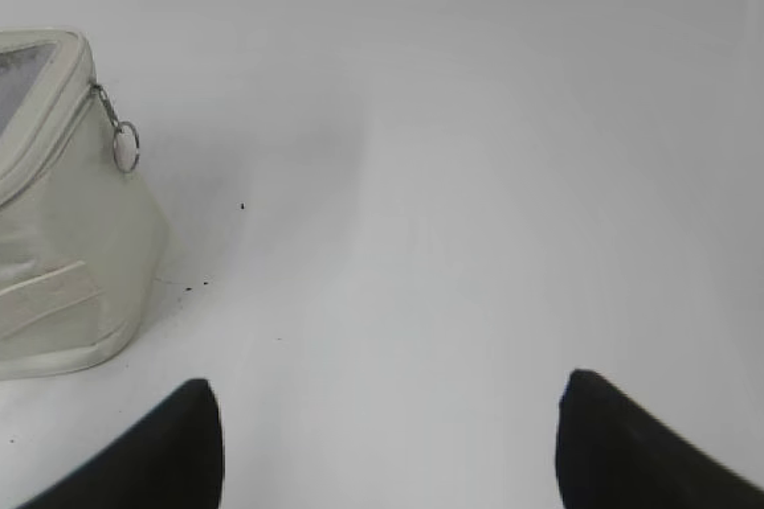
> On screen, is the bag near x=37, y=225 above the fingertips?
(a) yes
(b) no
(a)
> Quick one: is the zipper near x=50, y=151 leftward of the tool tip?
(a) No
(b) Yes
(b)
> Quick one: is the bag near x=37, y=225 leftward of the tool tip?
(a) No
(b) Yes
(b)
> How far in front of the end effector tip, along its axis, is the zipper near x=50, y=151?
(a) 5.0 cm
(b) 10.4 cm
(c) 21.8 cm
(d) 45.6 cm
(c)
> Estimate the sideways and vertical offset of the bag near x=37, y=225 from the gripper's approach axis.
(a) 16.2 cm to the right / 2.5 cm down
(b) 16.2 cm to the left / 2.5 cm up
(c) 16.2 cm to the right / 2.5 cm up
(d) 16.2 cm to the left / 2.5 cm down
(d)
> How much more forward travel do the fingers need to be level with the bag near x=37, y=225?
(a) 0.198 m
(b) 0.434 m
(a)
